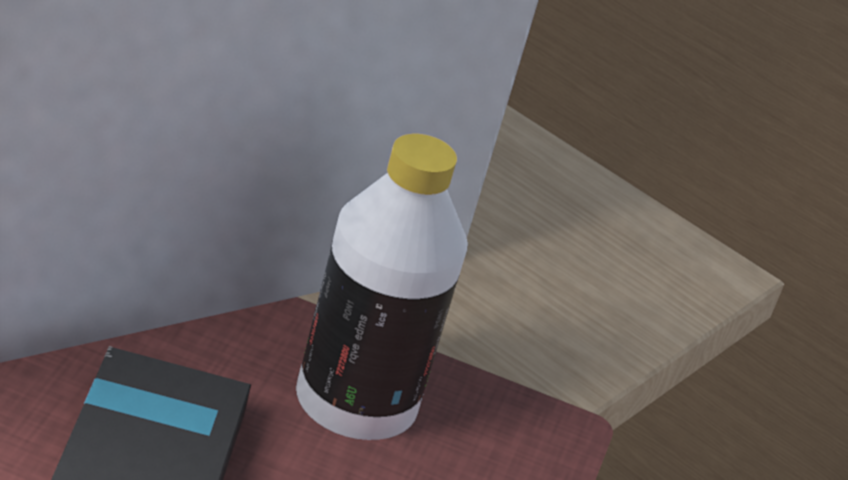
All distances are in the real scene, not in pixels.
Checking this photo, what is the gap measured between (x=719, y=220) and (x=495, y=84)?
1.558 meters

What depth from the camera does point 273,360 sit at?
1002mm

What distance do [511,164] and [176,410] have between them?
345 mm

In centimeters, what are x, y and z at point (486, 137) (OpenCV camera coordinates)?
(3.3, -5.4, 105.4)

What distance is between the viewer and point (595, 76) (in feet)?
9.100

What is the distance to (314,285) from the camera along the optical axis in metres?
1.050

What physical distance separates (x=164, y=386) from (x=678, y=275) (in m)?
0.344

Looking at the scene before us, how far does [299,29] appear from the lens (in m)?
0.929

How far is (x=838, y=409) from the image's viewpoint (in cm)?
228.6

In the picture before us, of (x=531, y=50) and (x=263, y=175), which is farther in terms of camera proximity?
(x=531, y=50)

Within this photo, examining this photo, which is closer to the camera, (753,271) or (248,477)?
(248,477)

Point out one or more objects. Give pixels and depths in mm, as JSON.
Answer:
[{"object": "bottle", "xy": [385, 296], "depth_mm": 918}]

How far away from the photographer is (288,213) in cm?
100.4

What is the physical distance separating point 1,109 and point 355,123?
198mm

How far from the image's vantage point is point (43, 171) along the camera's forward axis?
0.895m

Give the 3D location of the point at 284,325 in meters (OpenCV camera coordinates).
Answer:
(-0.072, 0.044, 1.026)

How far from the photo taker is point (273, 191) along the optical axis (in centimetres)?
98.7
